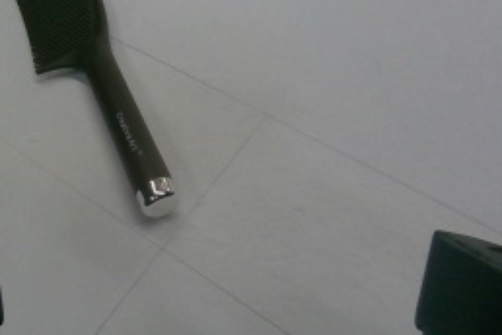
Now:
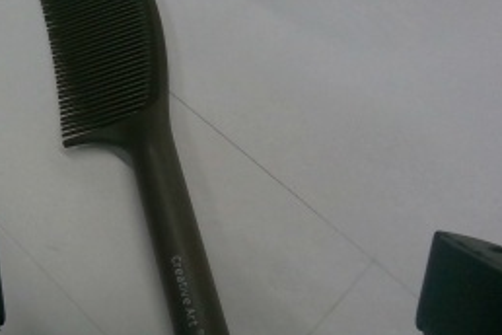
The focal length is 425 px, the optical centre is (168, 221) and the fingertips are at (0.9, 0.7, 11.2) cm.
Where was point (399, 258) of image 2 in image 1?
[286, 111]
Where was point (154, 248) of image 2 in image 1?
[105, 120]
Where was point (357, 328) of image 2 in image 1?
[261, 157]
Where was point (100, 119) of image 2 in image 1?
[61, 54]
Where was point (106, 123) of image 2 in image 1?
[65, 55]
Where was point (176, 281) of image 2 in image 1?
[120, 127]
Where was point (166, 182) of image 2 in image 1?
[110, 77]
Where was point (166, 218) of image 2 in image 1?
[111, 96]
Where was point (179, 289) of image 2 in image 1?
[123, 131]
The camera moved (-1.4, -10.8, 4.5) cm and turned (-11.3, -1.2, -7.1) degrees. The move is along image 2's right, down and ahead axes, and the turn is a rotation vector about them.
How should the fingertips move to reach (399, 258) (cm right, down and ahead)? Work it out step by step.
Same point in image 1: (286, 111)
Lens distortion: small
Corrected for the turn = (286, 111) rotated by (11.3, 1.2, 7.1) degrees = (324, 32)
Disparity in y = 32 - 258 = -226 px
Pixels from centre = 32 - 221 = -189 px
Depth = (focal length × move down - pixels from centre × move ahead) / disparity = (425 × (-10.8) - (-189) × 4.5) / (-226) = (-4590 - (-850.5)) / (-226) = -3739.5 / (-226) = 16.5 cm
Right of the camera = (x - centre x) × depth / focal length = (399 - 168) × 16.5 / 425 = 9.0 cm
Down from the camera = (y - centre y) × depth / focal length = (258 - 221) × 16.5 / 425 = 1.4 cm
From the fingertips = (right, down, depth) - fingertips = (9.0, 1.4, 16.5) - (0.9, 0.7, 11.2) = (8.1, 0.7, 5.3) cm
Would closing now pinch that exact spot? no
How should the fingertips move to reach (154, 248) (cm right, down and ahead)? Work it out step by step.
Same point in image 1: (105, 120)
Lens distortion: small
Corrected for the turn = (105, 120) rotated by (11.3, 1.2, 7.1) degrees = (129, 19)
Disparity in y = 19 - 248 = -229 px
Pixels from centre = 19 - 221 = -202 px
Depth = (focal length × move down - pixels from centre × move ahead) / disparity = (425 × (-10.8) - (-202) × 4.5) / (-229) = (-4590 - (-909)) / (-229) = -3681 / (-229) = 16.1 cm
Right of the camera = (x - centre x) × depth / focal length = (154 - 168) × 16.1 / 425 = -0.5 cm
Down from the camera = (y - centre y) × depth / focal length = (248 - 221) × 16.1 / 425 = 1.0 cm
From the fingertips = (right, down, depth) - fingertips = (-0.5, 1.0, 16.1) - (0.9, 0.7, 11.2) = (-1.4, 0.3, 4.9) cm
Would closing now pinch that exact spot? no
